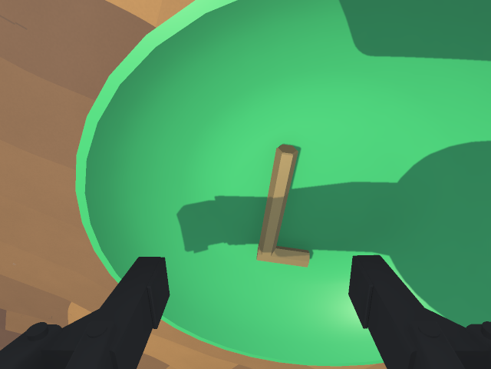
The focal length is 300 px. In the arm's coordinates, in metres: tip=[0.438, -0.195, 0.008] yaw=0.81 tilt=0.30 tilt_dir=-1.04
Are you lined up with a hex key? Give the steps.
Hex key: at (277, 211)
Going straight down, the gripper lands at: (262, 216)
Error right in the image ≈ 0.006 m
Error up in the image ≈ 0.010 m
Image right, in the arm's axes = (cos(yaw), sin(yaw)) = (cos(0.81), sin(0.81)) = (0.689, 0.724)
Image up, in the arm's axes = (-sin(yaw), cos(yaw)) = (-0.724, 0.689)
Move = error right × image right + error up × image up = 0.006 × (0.689, 0.724) + 0.010 × (-0.724, 0.689) = (-0.003, 0.011) m
Goal = tip + move = (0.438, -0.195) + (-0.003, 0.011) = (0.435, -0.184) m
Distance to move = √((-0.003)² + 0.011²) = 0.011 m
Lined up (within 0.02 m)? 0.011 < 0.02, so yes
